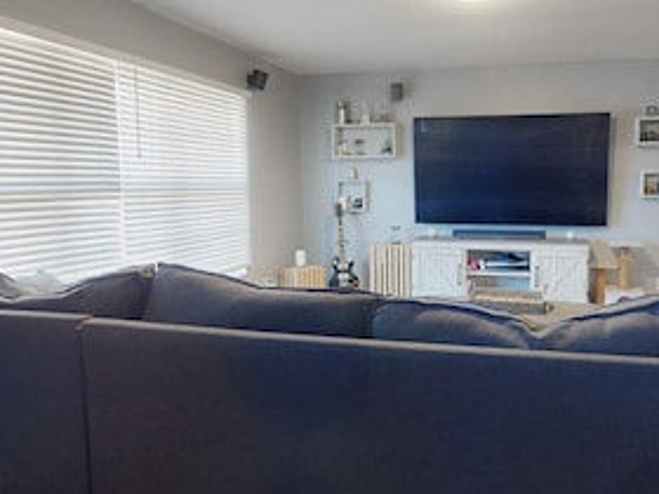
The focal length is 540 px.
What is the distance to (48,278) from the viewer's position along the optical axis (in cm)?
247

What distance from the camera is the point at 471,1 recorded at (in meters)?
2.74

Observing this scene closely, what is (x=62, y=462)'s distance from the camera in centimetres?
185

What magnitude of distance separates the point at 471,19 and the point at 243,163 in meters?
2.12

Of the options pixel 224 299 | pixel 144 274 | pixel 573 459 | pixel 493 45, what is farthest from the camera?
pixel 493 45

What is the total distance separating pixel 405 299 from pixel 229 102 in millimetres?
3169

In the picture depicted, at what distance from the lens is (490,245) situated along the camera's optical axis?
14.1ft

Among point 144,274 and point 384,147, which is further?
point 384,147

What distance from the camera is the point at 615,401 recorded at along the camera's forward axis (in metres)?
1.11

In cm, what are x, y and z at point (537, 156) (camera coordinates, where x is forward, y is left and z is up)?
(425, -178, 77)

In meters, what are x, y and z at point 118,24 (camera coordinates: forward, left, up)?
(3.29, 1.12, 1.27)

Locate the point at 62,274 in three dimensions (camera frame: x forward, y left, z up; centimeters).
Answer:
(314, 131, -13)

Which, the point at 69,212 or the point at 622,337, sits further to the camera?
the point at 69,212

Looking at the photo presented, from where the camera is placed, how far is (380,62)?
4447 mm

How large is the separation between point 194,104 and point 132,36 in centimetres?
64

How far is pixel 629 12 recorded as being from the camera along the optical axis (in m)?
2.86

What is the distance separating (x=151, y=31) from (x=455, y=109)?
94.4 inches

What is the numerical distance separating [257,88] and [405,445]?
3.63 meters

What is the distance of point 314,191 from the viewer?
17.0 ft

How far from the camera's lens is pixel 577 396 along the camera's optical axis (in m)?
1.15

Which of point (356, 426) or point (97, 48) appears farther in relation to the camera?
point (97, 48)

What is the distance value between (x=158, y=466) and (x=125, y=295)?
1.91 ft

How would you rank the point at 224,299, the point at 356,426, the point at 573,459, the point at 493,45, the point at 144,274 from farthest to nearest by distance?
1. the point at 493,45
2. the point at 144,274
3. the point at 224,299
4. the point at 356,426
5. the point at 573,459
